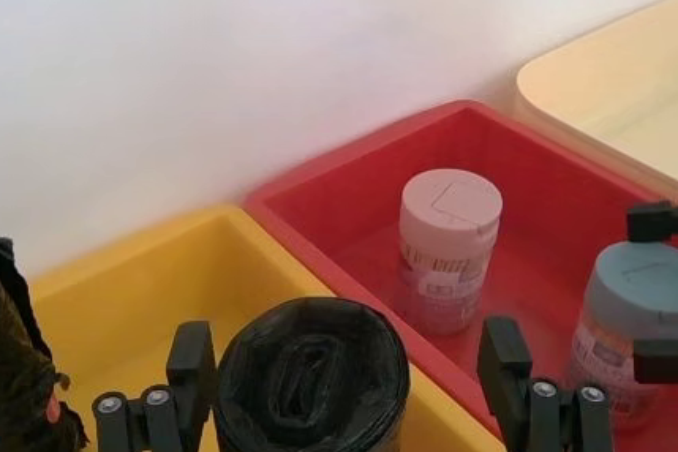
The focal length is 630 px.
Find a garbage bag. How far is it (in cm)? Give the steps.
Position in the image: (307, 389)
Endpoints: (215, 402), (410, 372)
Size in pixels = sqrt((410 - 215)^2 + (402 - 372)^2) = 197 px
Actual size: about 4.5 cm
Distance = focal length * actual size / size in pixels = 630 * 4.5 / 197 = 14.4 cm
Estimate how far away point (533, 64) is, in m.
0.418
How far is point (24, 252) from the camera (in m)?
0.288
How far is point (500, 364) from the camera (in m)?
0.154
